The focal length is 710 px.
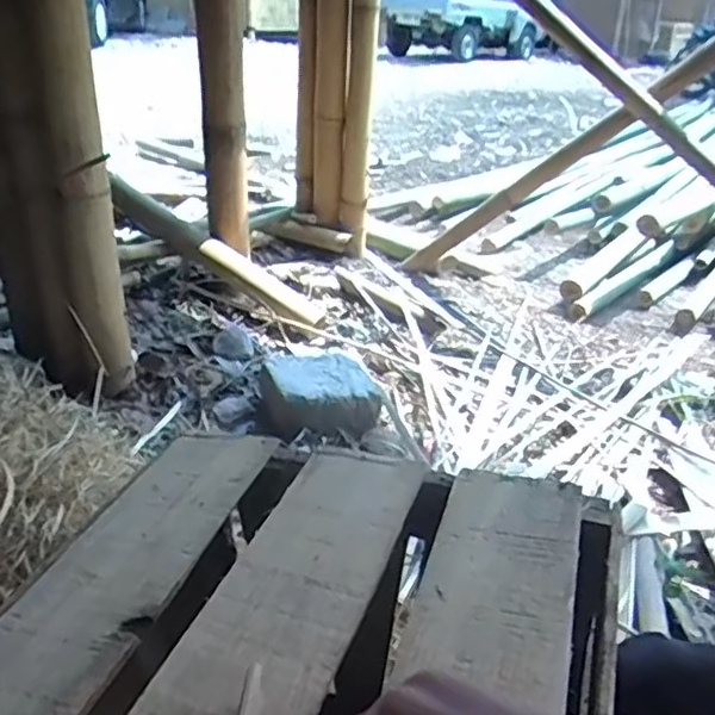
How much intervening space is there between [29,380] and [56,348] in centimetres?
20.0

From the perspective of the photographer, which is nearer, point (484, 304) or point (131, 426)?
point (131, 426)

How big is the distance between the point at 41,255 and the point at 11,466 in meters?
0.465

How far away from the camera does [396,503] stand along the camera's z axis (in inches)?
20.73

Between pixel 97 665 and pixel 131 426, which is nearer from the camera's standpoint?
pixel 97 665

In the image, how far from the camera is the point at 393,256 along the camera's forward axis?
227.7 centimetres

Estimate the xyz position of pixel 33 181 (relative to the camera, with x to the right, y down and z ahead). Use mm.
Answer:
(-554, -301, 1221)

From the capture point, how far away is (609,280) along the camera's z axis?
7.476 ft

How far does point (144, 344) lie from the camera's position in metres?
1.577

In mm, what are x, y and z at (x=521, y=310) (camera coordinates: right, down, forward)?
(460, -132, 2002)

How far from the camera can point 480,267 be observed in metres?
2.249

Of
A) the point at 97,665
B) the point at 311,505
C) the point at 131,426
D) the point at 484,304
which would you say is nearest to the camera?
the point at 97,665

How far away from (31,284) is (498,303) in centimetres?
122.4

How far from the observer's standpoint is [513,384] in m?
1.577

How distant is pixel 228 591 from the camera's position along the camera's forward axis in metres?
0.448

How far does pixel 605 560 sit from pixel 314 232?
5.952 ft

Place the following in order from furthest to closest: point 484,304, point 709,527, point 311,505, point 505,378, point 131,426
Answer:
point 484,304 → point 505,378 → point 131,426 → point 709,527 → point 311,505

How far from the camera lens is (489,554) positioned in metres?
0.474

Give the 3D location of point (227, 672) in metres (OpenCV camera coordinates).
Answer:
(-0.072, 0.174, 0.395)

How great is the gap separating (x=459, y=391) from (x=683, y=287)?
1.098 m

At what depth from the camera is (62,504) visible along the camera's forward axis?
0.915 meters

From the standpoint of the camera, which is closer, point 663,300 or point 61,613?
point 61,613

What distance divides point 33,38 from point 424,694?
115.2cm
